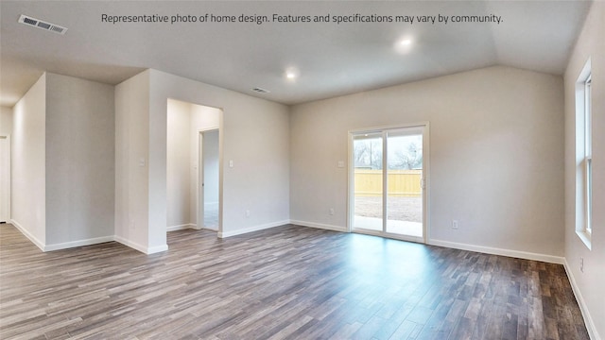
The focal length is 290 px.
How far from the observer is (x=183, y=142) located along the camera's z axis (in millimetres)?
6156

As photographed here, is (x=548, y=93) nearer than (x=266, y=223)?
Yes

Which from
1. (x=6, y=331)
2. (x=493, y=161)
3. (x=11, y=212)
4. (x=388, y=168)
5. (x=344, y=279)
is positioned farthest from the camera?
(x=11, y=212)

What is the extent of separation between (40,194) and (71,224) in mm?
678

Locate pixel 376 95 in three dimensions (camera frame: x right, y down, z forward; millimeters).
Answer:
(1372, -1372, 5375)

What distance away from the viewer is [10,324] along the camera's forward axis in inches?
89.4

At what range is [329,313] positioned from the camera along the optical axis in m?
2.46

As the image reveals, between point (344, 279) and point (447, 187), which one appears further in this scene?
point (447, 187)

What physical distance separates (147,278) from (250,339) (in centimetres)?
180

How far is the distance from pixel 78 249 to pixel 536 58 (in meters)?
6.76

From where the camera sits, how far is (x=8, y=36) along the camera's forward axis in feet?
10.2

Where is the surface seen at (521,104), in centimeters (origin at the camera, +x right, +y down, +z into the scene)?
(301, -90, 400)

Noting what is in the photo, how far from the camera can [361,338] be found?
2092 millimetres

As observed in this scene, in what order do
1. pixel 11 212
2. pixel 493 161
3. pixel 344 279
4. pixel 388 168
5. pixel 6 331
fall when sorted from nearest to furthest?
pixel 6 331, pixel 344 279, pixel 493 161, pixel 388 168, pixel 11 212

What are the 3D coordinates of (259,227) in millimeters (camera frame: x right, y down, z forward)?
(-877, 1166, 5926)

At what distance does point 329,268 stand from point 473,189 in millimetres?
2527

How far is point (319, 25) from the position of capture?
2.96 m

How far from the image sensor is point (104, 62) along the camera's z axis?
394 cm

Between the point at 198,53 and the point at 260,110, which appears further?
the point at 260,110

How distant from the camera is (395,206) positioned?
207 inches

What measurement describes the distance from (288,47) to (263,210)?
351 centimetres

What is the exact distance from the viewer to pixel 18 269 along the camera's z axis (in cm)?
354

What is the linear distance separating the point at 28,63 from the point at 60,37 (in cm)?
135
